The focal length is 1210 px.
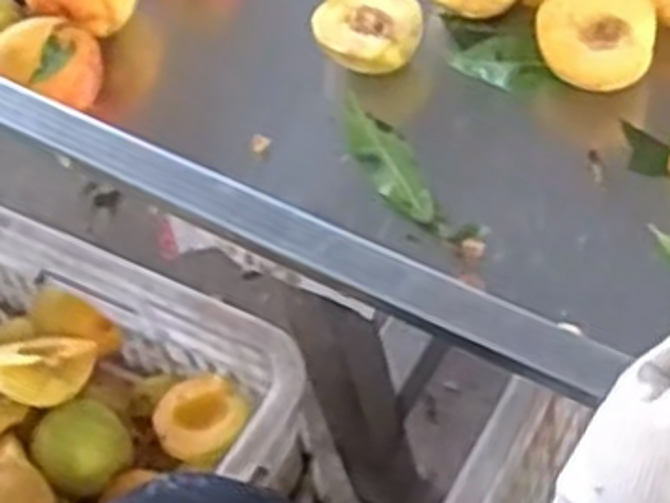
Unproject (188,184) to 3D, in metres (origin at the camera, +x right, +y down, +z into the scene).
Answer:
(-0.067, -0.031, 0.569)

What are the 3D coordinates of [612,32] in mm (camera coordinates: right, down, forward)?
(143, -113, 608)

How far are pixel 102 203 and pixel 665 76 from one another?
64.2 cm

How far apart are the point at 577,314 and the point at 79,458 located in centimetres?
33.1

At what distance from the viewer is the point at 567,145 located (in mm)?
618

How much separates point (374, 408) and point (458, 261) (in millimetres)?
232

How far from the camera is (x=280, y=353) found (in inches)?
27.94

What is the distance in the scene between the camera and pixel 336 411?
79.7 cm

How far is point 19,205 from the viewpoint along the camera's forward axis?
116.3cm

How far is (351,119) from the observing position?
633 mm

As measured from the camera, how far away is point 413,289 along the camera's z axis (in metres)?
0.510

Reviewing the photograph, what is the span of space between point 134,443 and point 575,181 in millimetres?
330

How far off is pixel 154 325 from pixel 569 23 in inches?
12.65

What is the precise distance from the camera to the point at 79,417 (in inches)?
29.45

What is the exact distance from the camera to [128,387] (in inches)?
31.66

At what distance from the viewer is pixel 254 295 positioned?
1076 millimetres

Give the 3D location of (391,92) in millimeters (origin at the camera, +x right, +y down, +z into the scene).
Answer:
(31, -88, 664)
